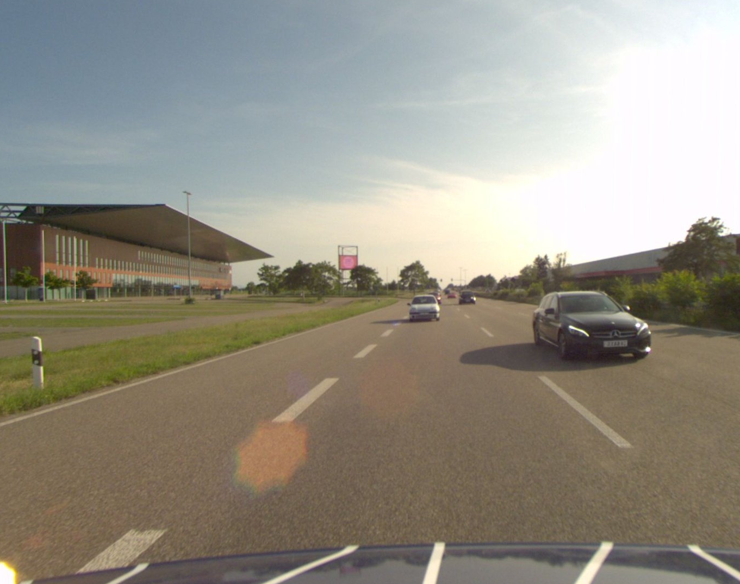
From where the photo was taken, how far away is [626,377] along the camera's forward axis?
826 centimetres

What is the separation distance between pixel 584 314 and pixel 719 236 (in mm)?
56228

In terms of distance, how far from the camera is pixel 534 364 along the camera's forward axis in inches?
405

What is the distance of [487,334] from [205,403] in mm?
11685

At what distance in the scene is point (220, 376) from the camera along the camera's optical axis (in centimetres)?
1132

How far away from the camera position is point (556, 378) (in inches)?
341

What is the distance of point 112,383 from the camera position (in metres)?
10.2

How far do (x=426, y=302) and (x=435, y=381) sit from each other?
19.6m

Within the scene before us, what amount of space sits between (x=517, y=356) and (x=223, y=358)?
26.2 ft

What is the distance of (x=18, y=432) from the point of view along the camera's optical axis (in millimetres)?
7259

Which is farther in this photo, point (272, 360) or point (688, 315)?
point (688, 315)

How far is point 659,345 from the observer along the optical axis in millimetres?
12345

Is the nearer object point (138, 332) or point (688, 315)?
point (688, 315)

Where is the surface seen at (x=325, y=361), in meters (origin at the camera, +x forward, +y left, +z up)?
(12.84, 1.00, -1.77)

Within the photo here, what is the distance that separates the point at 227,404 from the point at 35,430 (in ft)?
7.82

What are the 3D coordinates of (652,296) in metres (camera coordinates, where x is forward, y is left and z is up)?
(21.77, -13.47, -0.21)

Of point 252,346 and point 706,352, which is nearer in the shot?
point 706,352

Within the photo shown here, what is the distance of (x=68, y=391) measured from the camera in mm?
9598

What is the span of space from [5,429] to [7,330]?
32.2m

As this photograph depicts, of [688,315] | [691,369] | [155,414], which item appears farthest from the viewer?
[688,315]

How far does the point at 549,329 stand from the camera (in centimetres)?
1162

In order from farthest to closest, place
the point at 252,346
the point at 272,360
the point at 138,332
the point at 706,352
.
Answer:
the point at 138,332
the point at 252,346
the point at 272,360
the point at 706,352

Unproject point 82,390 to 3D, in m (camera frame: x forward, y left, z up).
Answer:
(9.48, 4.91, -1.73)
